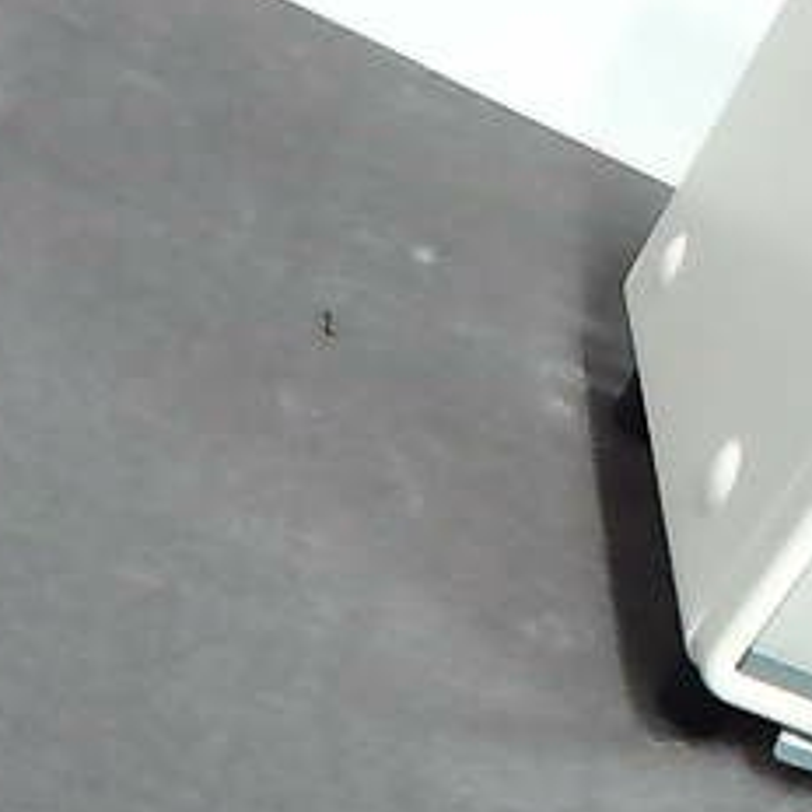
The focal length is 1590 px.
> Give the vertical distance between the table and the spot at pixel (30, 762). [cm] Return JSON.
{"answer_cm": 0.0}
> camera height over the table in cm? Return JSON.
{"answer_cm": 20.8}
